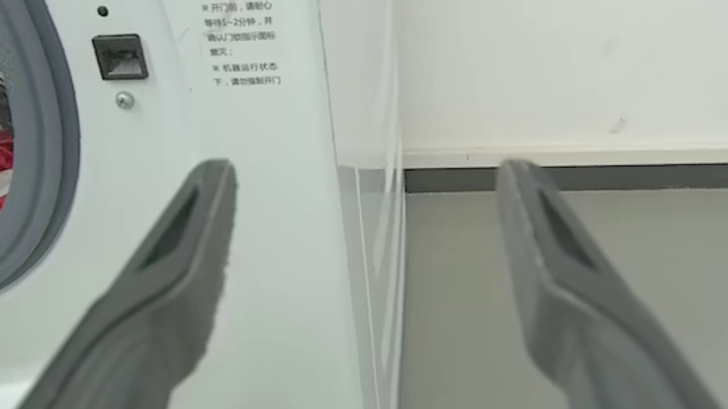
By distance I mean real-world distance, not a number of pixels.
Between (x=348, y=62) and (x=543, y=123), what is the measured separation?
665mm

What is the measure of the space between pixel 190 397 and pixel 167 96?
0.198 m

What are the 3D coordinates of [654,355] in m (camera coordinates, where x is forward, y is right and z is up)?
(0.077, 0.032, -0.017)

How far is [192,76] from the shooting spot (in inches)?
11.21

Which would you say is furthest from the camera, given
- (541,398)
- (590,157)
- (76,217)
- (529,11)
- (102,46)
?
(590,157)

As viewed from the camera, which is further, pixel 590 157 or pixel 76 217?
pixel 590 157

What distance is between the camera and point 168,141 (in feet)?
1.077

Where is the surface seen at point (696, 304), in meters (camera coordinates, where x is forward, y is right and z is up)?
(0.806, 0.393, -0.116)

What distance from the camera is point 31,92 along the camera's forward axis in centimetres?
31.8

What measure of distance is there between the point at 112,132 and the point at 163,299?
0.272 meters

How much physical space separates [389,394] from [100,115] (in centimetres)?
37.2

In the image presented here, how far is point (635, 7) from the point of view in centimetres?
83.6

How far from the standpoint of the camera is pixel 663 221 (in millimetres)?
934

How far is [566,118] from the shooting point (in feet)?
3.084

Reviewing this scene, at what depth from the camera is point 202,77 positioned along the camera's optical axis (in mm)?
285

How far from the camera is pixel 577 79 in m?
0.903

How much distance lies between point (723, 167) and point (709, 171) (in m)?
0.018

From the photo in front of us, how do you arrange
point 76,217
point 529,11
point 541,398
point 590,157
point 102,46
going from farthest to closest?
point 590,157
point 529,11
point 541,398
point 76,217
point 102,46

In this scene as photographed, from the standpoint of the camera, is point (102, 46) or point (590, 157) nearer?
point (102, 46)

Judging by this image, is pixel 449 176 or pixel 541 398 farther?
pixel 449 176

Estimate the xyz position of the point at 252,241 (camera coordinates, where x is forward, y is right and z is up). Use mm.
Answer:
(337, -57, -18)

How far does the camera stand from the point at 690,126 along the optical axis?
3.031ft

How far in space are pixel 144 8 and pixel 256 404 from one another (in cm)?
24.4
